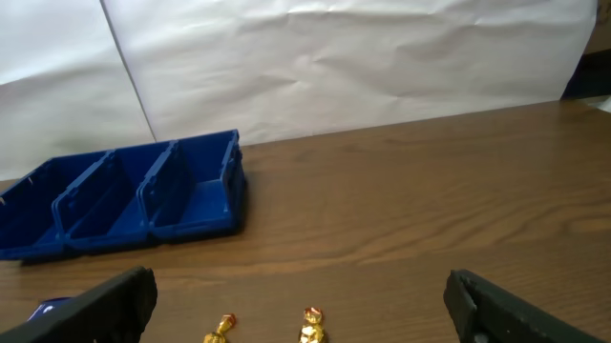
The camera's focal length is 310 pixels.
L/R offset to the blue tray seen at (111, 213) from the tips (inches)?
10.9 left

How far must the end effector move forward until its tips are level with the blue tray (inches)? Digits only.
11.0

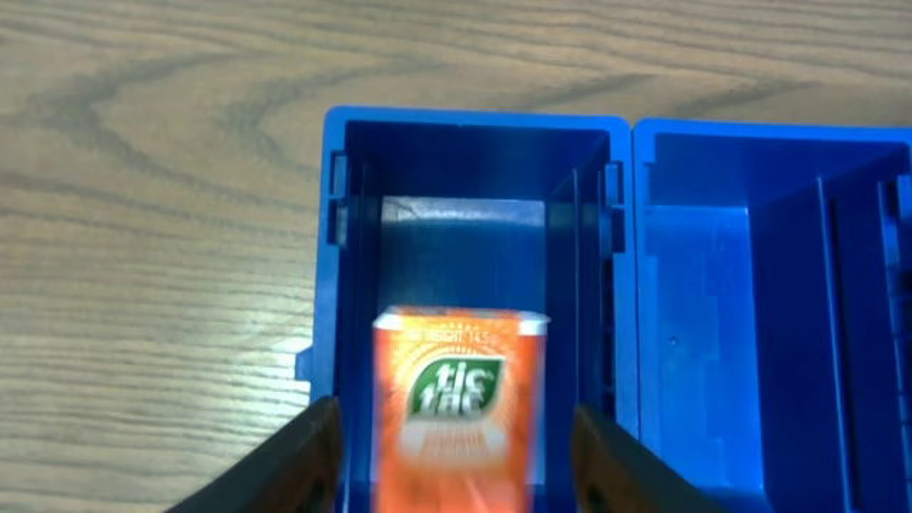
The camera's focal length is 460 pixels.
L/R offset to the blue tray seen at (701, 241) from the tips (inches)?
4.5 right

How far must the end effector move forward until its tips are level with the blue tray (inches)? Digits only.
5.6

